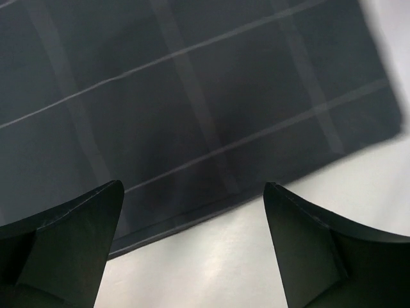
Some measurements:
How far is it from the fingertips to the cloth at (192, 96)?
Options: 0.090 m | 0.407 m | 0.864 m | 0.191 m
0.090 m
